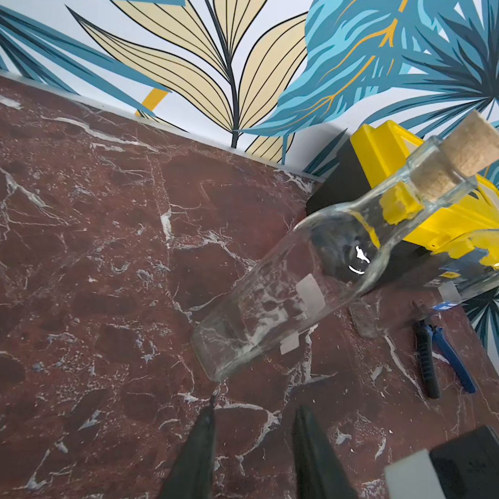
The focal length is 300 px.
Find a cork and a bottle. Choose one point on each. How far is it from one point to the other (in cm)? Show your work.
Cork: at (474, 146), depth ≈ 12.8 cm
Bottle: at (326, 261), depth ≈ 17.6 cm
Difference in the image plane ≈ 7.0 cm
Depth difference = 17.6 - 12.8 = 4.8 cm
Distance = √(difference in the image plane² + depth difference²) = √(7.0² + 4.8²) = 8.5 cm
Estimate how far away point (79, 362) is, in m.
0.248
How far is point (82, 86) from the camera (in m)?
0.410
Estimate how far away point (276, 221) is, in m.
0.476
